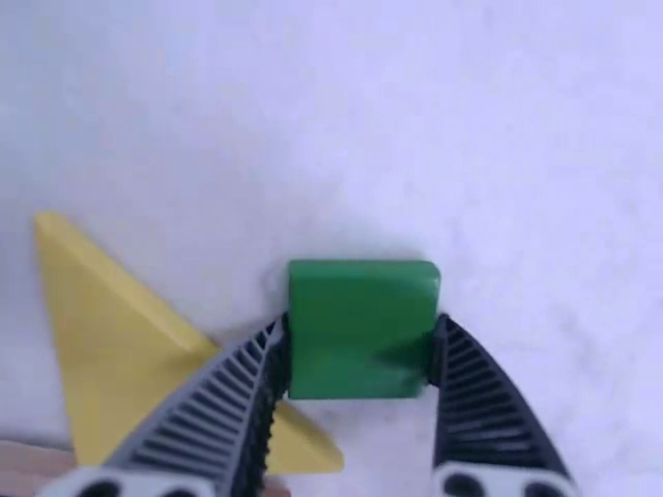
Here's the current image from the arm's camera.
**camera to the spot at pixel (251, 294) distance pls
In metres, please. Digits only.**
0.127

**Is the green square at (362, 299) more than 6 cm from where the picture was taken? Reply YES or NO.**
YES

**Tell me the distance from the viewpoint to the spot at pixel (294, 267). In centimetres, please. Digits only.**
11.6

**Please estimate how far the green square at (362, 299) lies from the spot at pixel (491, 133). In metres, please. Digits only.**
0.050

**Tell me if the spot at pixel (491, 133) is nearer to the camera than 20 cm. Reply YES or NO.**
YES

